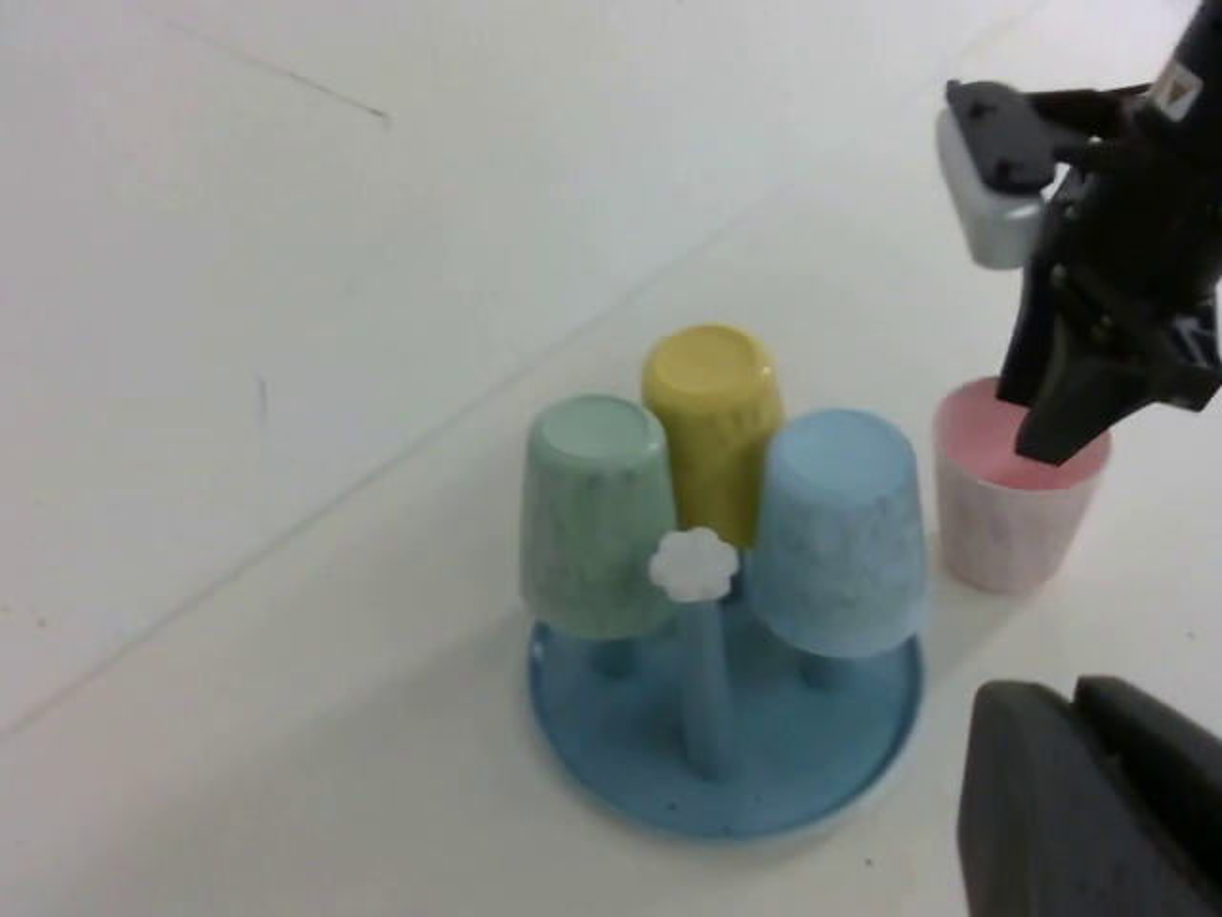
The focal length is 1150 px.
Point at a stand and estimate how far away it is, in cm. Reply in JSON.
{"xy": [573, 711], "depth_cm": 56.3}
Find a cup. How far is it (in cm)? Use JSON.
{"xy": [1012, 526], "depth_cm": 54.0}
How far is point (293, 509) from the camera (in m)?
0.67
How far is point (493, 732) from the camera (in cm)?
56.5
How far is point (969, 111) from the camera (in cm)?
39.7
